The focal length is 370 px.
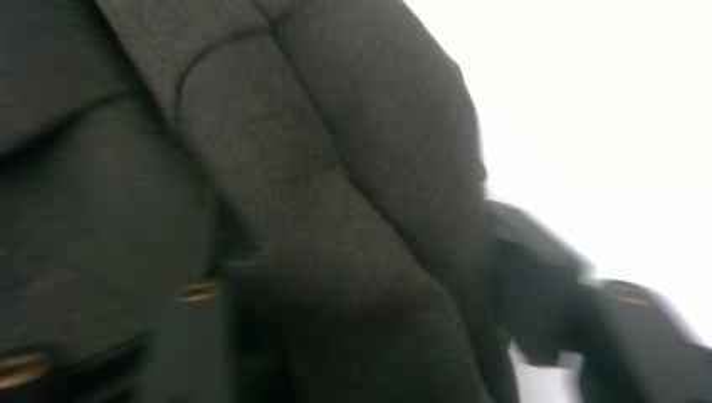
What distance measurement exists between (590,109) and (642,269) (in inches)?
2.84

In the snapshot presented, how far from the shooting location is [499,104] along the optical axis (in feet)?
0.540

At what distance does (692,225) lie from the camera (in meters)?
0.148

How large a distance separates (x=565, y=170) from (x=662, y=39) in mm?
86

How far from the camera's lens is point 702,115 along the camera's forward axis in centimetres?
16.1

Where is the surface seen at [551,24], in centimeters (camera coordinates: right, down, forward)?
(9.5, -8.6, 17.6)

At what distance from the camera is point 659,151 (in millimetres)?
157

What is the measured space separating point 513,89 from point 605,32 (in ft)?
0.187

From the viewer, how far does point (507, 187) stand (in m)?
0.153

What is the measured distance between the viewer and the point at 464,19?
0.582ft

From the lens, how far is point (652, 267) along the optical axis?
0.138m

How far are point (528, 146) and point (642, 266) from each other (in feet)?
0.207

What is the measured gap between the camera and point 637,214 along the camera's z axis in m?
0.150

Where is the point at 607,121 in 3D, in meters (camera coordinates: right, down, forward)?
(0.112, -0.036, 0.162)

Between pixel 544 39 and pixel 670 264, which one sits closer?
pixel 670 264

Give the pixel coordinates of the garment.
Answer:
(294, 209)

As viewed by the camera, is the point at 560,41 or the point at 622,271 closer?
the point at 622,271
